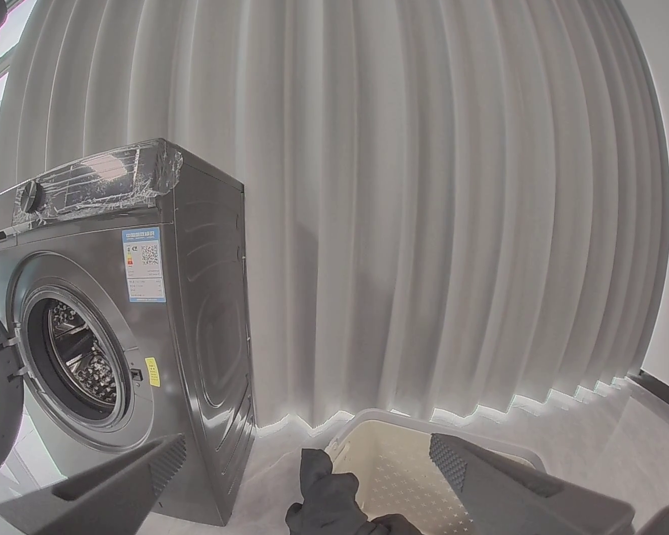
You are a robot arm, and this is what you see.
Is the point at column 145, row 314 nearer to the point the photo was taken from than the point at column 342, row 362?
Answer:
Yes
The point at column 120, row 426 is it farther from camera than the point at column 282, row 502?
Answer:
No
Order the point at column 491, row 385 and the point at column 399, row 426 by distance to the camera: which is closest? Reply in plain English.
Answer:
Comparing how far the point at column 491, row 385 and the point at column 399, row 426 are from the camera, the nearer is the point at column 399, row 426.
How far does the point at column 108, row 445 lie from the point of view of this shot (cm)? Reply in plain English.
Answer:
From the viewpoint of this photo, the point at column 108, row 445 is 36.6 centimetres away.
